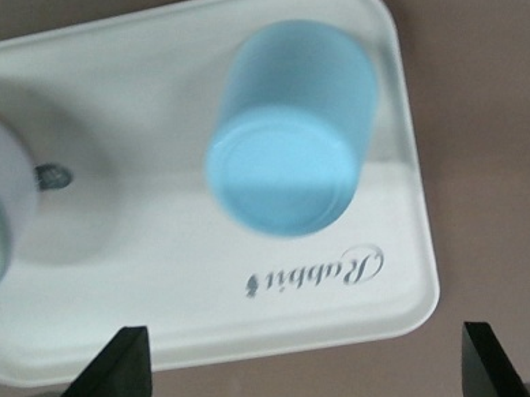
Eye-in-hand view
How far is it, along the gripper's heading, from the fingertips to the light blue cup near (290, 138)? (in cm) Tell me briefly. Roughly 1.2 cm.
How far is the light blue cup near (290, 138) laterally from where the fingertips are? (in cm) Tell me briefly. Probably 0.6 cm left.
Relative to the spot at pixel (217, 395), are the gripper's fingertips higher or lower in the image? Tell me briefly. The gripper's fingertips are higher in the image.
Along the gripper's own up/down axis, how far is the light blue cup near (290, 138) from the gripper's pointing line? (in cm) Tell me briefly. Move 6.0 cm up.
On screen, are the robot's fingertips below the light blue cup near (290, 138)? Yes.
